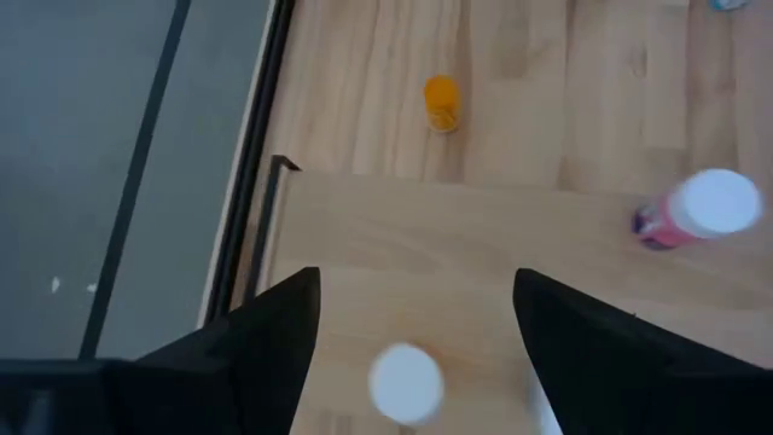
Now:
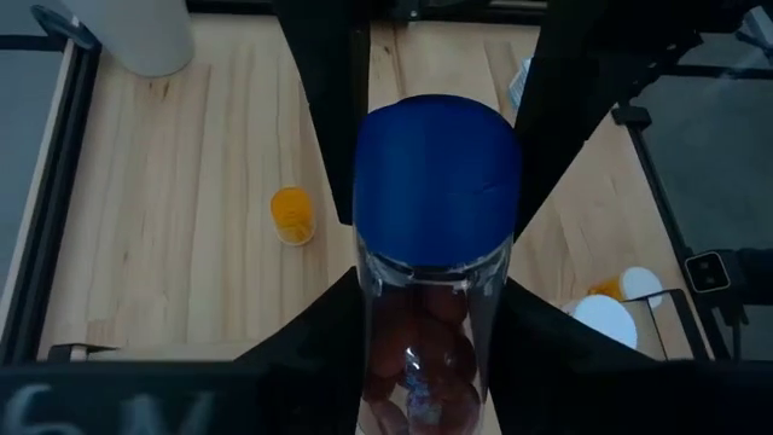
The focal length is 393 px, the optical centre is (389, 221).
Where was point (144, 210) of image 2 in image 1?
[326, 96]
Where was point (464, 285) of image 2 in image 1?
moved
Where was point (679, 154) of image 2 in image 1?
out of view
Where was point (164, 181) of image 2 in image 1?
[342, 73]
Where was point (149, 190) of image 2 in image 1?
[330, 79]
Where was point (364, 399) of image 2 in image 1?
moved
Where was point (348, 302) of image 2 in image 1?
on the gripper
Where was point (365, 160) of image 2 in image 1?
moved
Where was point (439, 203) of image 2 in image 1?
moved
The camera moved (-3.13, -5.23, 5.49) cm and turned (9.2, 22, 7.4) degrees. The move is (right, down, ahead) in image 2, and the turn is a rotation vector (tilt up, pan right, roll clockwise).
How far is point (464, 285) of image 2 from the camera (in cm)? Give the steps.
In image 1: it moved, so can't triangulate
Depth by eye ≈ 8.0 cm
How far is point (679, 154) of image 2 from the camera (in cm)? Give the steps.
In image 1: out of view, so can't triangulate
Depth by eye ≈ 57.8 cm
